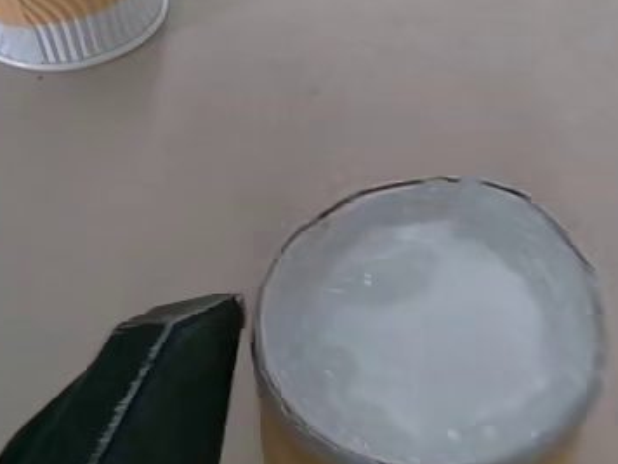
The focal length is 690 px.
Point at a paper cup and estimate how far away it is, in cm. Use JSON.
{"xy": [429, 338], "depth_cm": 9.2}
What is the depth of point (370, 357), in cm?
9.0
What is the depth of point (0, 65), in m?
0.244
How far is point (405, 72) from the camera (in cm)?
25.4
